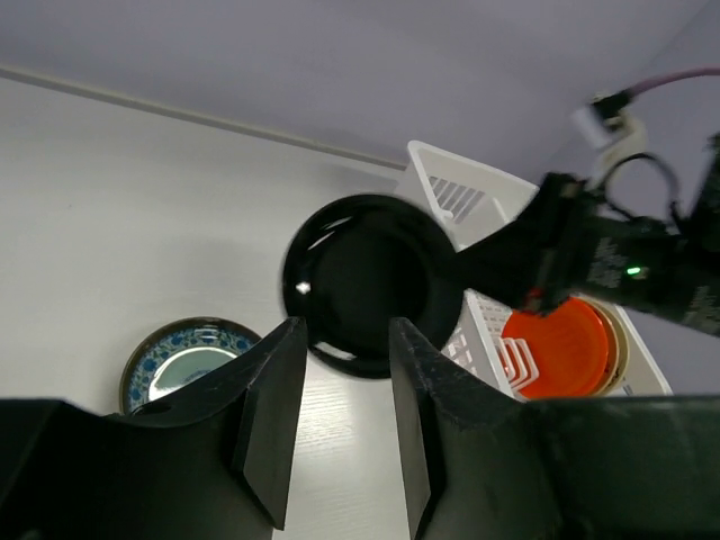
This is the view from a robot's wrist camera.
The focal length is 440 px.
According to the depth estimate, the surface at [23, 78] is 55 cm from the camera.
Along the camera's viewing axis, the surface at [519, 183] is 72 cm out.
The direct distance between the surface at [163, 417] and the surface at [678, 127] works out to 97 cm.
